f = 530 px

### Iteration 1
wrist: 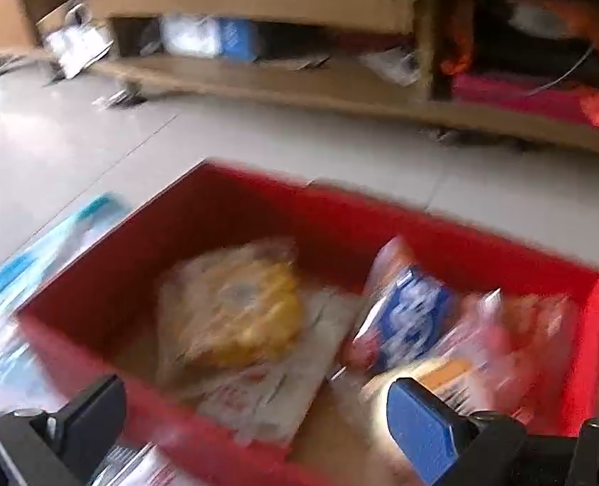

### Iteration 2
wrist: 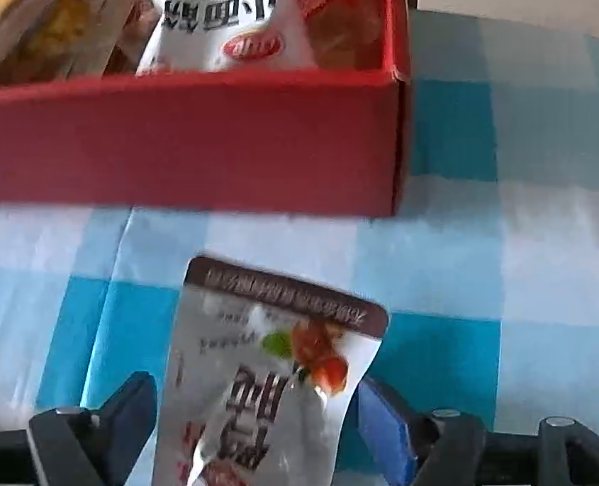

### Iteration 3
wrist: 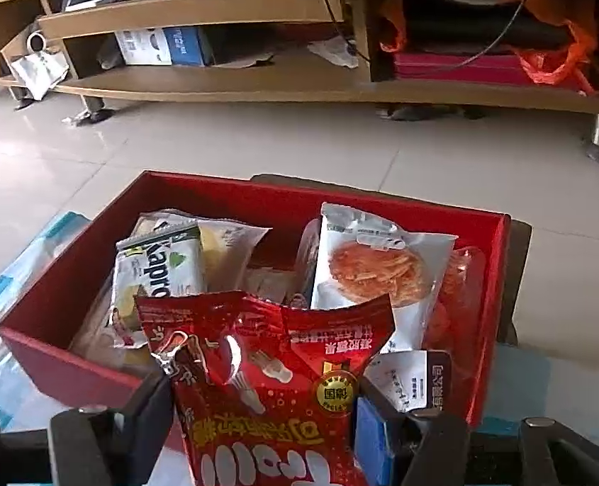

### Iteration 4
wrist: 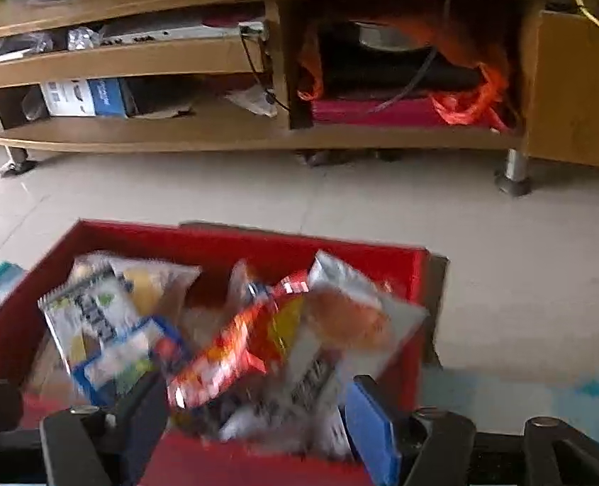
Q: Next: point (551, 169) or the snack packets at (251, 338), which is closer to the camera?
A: snack packets at (251, 338)
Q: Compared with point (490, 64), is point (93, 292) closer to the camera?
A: Yes
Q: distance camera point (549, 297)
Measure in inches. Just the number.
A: 28.3
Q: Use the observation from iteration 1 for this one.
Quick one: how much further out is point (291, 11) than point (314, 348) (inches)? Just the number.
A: 18.4
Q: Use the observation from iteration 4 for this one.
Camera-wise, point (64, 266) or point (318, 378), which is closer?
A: point (318, 378)
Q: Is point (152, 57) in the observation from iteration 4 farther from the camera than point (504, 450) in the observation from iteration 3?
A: Yes
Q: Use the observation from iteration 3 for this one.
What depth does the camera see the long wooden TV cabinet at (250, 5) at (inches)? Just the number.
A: 30.3
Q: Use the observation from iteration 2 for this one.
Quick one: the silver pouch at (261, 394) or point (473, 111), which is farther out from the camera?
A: point (473, 111)
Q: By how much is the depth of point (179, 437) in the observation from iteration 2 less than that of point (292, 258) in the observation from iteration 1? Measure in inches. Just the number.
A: 8.3
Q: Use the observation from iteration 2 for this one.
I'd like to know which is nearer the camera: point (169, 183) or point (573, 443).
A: point (573, 443)
